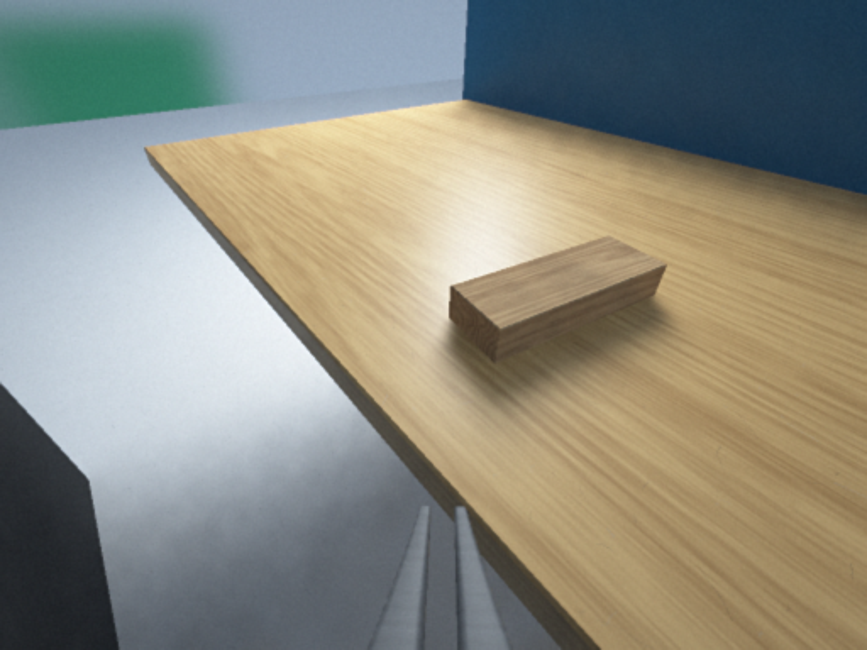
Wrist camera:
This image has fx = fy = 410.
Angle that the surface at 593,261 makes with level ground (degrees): 0
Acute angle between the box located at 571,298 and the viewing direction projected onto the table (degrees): 59
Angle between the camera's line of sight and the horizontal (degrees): 38
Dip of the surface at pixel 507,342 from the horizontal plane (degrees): 90
